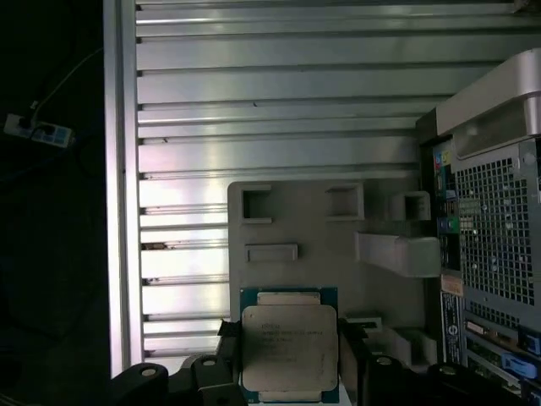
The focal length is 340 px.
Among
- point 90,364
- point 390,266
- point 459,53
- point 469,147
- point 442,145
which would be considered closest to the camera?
point 390,266

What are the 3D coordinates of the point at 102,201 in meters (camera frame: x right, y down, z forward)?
(-0.581, -0.022, 1.164)

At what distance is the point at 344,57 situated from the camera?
39.0 centimetres

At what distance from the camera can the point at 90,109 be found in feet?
3.877

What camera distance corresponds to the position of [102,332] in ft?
3.742

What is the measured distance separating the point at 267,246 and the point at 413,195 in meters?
0.160

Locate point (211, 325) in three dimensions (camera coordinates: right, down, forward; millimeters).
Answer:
(-64, 131, 373)

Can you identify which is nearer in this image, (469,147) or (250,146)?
(469,147)

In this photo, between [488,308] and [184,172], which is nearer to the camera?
[488,308]

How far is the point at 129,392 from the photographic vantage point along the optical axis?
9.3 cm

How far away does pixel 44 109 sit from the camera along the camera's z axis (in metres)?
1.179

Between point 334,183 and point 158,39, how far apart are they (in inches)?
10.40

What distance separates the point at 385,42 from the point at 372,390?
1.304 feet

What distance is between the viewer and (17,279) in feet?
3.759

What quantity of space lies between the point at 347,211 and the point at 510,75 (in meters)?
0.189

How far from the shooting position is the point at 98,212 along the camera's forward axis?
1160mm

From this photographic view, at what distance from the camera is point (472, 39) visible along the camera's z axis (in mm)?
394
